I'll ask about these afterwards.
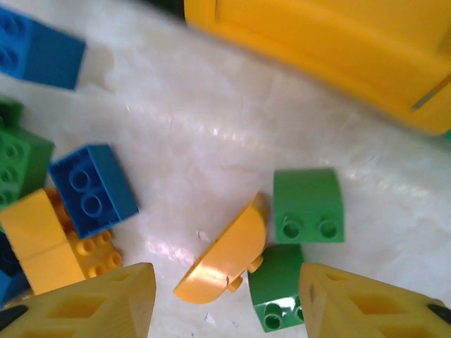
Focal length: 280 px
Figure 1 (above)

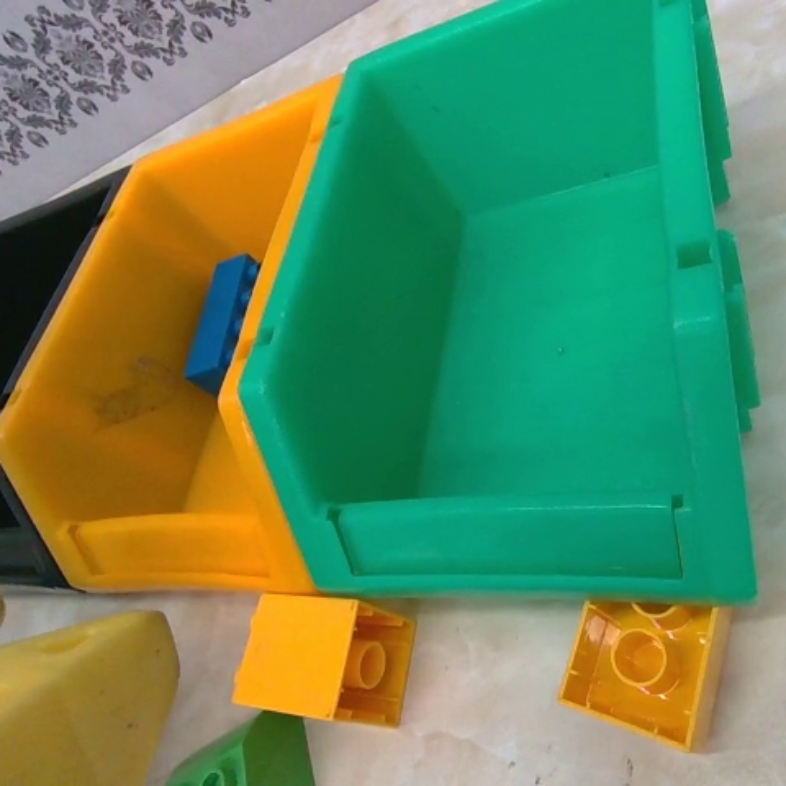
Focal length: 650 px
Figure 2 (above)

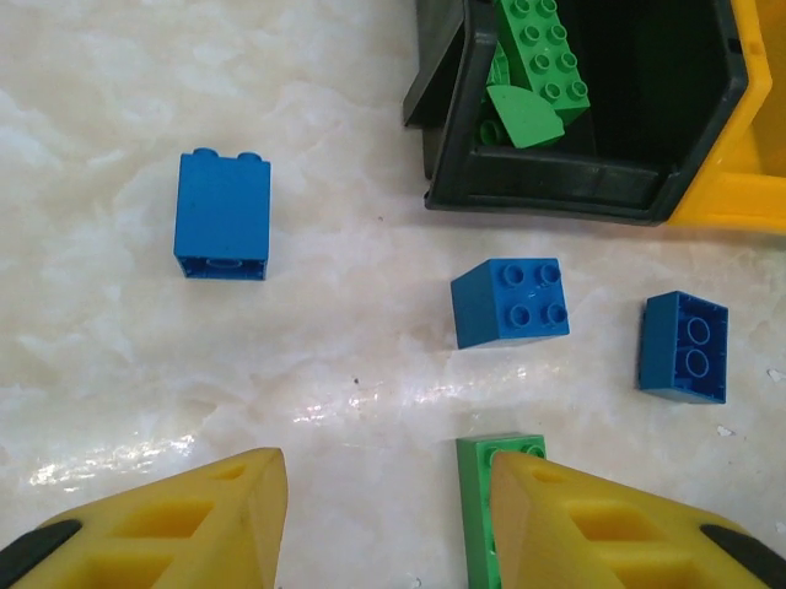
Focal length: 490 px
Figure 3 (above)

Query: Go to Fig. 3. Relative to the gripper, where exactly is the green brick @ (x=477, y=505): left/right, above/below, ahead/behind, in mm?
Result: right: 36 mm, then down: 87 mm, then forward: 67 mm
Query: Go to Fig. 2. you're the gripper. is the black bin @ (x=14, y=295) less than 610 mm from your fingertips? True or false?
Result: true
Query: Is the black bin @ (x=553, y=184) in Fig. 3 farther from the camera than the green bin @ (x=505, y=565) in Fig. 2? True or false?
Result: true
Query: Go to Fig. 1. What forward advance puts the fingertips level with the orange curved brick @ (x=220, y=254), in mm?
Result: 35 mm
